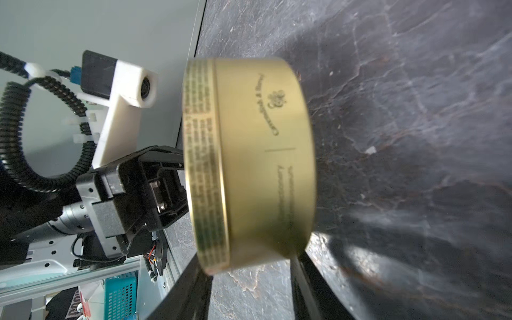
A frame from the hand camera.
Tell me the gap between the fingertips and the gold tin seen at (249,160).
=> 2.2 in
